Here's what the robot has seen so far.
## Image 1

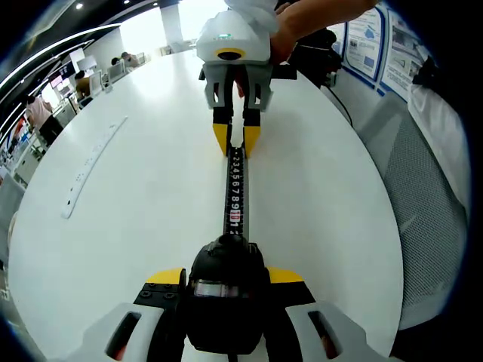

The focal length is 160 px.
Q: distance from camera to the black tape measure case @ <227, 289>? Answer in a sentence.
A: The black tape measure case @ <227, 289> sits about 6.8 cm away.
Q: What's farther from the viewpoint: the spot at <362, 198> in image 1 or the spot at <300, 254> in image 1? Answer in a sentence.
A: That's the spot at <362, 198> in image 1.
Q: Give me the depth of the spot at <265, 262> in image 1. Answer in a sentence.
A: I'd say 15.0 cm.
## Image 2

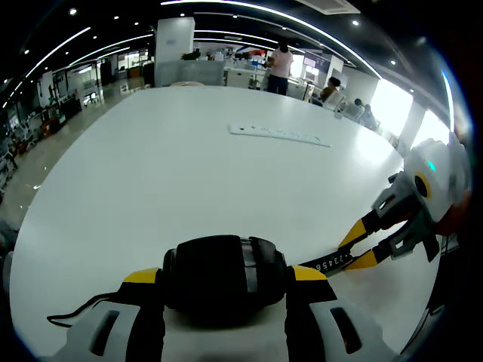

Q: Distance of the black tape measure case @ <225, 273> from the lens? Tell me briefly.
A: 6.7 cm or so.
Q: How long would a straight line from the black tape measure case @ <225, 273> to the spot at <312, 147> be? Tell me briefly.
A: Around 39.0 cm.
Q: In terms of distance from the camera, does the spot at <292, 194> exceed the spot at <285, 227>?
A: yes
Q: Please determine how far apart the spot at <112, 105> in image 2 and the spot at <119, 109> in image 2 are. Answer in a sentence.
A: The distance is about 353.0 cm.
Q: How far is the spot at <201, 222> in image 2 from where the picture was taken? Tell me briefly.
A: Estimated at 18.1 cm.
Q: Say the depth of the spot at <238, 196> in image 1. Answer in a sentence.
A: I'd estimate 18.0 cm.
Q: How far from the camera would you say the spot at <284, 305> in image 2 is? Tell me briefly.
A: About 12.4 cm from the camera.
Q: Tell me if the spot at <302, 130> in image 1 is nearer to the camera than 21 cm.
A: no
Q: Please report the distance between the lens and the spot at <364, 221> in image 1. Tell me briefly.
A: Depth: 16.4 cm.
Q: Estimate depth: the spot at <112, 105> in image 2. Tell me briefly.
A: Maybe 251.7 cm.
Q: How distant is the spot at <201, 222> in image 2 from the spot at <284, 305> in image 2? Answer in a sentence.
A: I get 13.1 cm.
